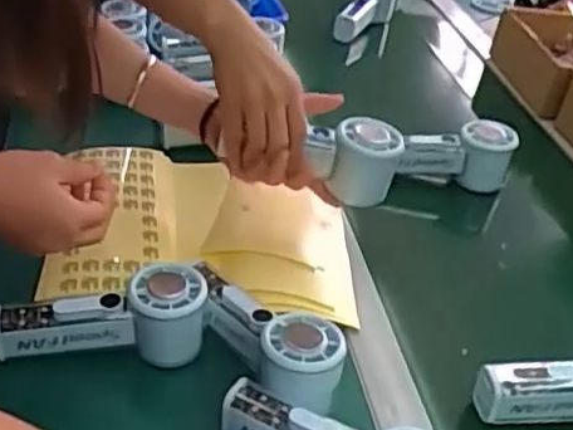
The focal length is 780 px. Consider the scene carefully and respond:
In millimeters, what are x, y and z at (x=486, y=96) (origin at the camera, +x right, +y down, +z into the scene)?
(274, -164, 1114)

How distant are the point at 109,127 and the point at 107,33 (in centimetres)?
14.1

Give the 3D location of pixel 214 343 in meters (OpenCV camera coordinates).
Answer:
(-0.056, 0.099, 0.608)

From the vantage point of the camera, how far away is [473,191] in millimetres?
863

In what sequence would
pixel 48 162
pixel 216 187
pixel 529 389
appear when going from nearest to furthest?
1. pixel 48 162
2. pixel 529 389
3. pixel 216 187

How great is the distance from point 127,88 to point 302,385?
0.33 metres

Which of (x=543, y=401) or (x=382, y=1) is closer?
(x=543, y=401)

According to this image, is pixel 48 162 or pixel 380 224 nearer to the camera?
pixel 48 162

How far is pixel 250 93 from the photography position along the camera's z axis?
2.114 ft

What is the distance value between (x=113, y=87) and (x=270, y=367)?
319 mm

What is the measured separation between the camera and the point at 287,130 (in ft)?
2.15

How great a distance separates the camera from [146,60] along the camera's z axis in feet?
2.31

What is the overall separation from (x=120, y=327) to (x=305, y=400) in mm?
141

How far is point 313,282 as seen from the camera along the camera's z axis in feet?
2.21

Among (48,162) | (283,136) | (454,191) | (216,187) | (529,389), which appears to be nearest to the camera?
(48,162)

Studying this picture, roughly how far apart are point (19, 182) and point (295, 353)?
0.723ft

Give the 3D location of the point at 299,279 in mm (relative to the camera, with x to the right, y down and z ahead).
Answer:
(10, 55, 673)

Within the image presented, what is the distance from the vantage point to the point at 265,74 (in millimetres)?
637

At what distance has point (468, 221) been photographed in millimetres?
871

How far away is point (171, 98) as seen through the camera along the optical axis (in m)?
0.71

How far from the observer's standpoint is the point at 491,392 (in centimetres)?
58.8

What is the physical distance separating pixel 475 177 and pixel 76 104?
0.43 m

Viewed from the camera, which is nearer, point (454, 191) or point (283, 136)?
point (283, 136)
